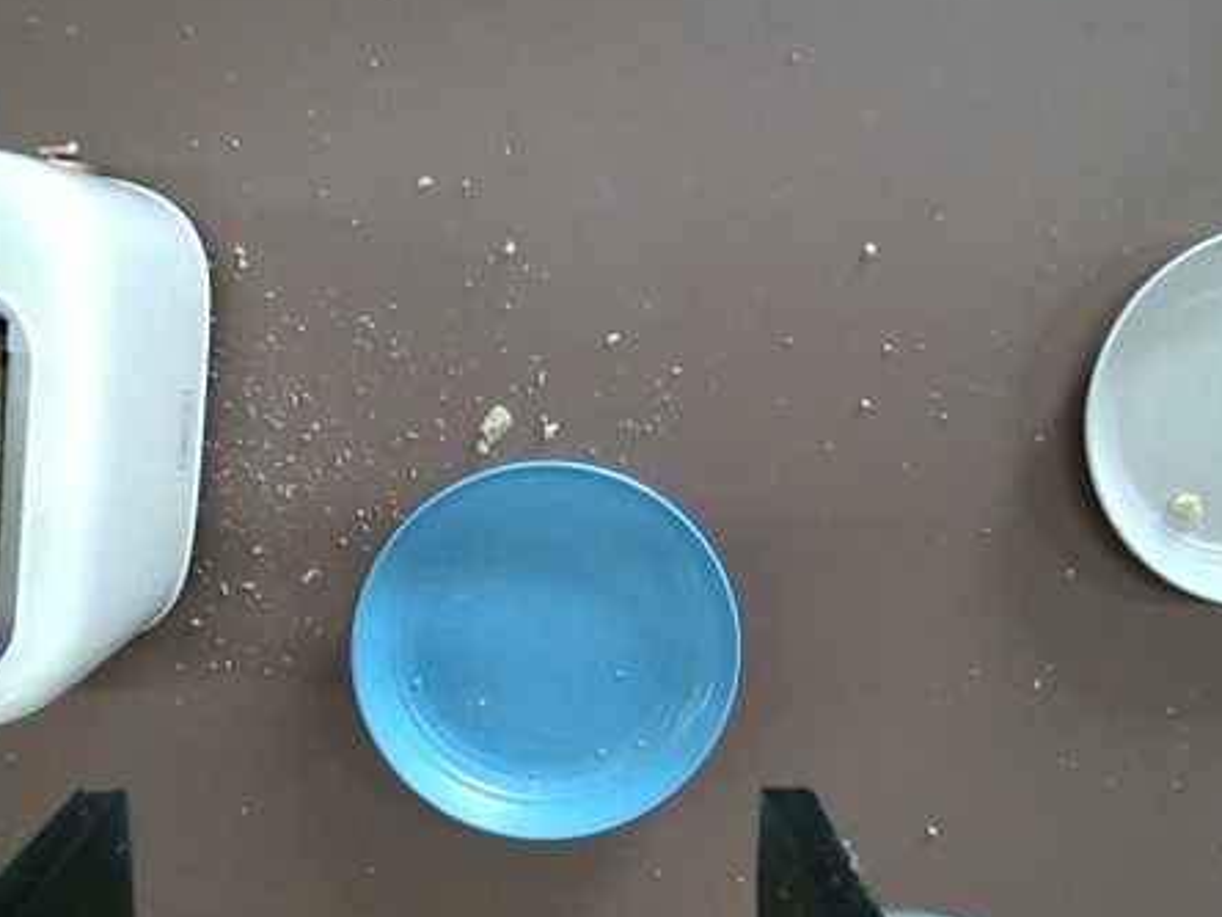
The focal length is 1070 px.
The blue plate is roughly 7.7 inches across.
